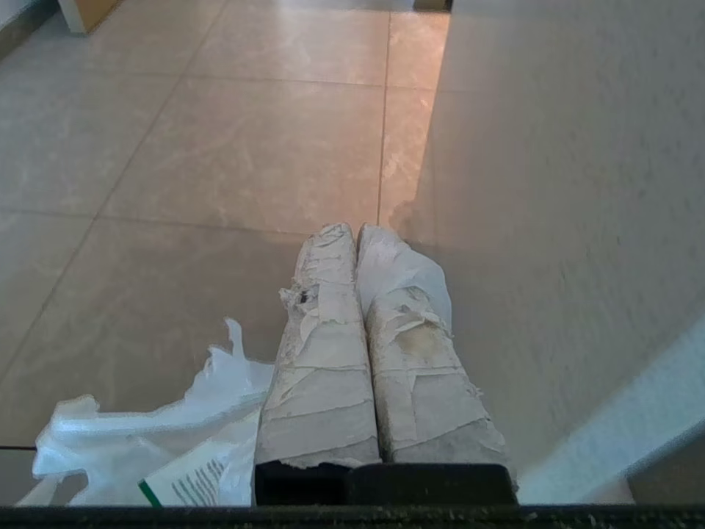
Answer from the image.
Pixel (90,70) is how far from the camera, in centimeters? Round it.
143 cm
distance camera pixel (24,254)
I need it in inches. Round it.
37 in
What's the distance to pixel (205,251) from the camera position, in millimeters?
980 mm
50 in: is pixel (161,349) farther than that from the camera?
No
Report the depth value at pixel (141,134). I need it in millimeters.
1228 mm
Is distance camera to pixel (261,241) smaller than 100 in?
Yes
